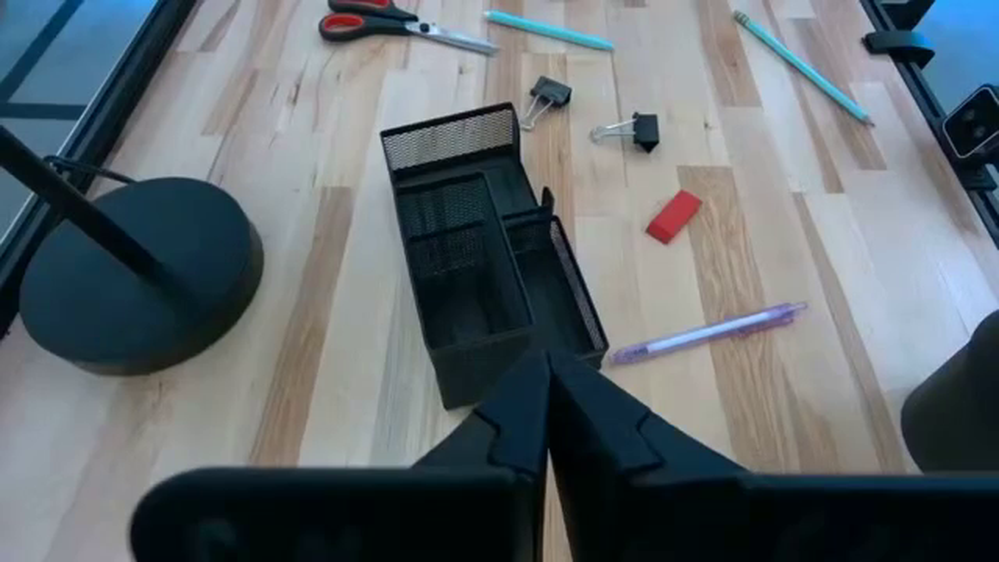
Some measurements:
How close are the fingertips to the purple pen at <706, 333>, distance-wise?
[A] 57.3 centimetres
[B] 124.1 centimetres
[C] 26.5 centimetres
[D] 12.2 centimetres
[C] 26.5 centimetres
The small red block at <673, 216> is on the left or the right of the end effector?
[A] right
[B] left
[A] right
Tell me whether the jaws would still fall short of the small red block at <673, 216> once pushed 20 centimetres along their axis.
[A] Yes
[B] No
[A] Yes
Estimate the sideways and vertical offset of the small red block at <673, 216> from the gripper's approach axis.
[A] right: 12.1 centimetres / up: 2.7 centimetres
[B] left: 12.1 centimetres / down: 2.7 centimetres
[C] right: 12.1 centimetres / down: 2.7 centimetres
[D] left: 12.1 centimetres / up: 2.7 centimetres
[C] right: 12.1 centimetres / down: 2.7 centimetres
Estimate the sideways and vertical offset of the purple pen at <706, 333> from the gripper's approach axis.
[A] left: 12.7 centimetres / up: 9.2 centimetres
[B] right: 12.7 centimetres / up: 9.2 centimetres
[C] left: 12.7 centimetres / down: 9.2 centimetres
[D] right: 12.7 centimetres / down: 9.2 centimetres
[D] right: 12.7 centimetres / down: 9.2 centimetres
